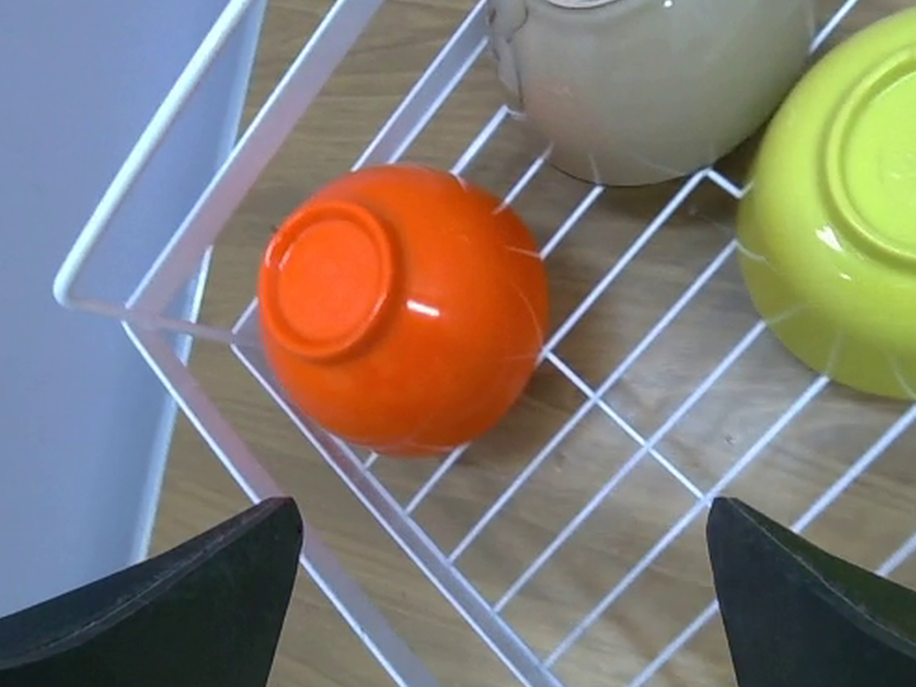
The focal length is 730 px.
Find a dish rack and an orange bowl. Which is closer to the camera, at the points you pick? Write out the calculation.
Dish rack: pixel (814, 453), depth ≈ 27.3 cm
Orange bowl: pixel (405, 286), depth ≈ 22.9 cm
Depths: 22.9 < 27.3
Closer to the camera: orange bowl
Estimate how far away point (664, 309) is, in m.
0.297
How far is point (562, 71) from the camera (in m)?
0.222
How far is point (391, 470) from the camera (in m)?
0.340
